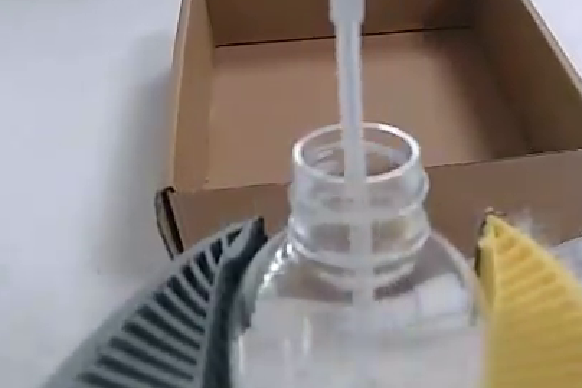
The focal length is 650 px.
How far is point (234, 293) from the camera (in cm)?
10.5
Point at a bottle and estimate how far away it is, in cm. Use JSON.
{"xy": [330, 369], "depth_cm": 10.1}
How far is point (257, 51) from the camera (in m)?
0.375
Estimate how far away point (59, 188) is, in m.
0.306
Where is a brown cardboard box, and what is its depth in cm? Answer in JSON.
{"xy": [468, 72], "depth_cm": 35.0}
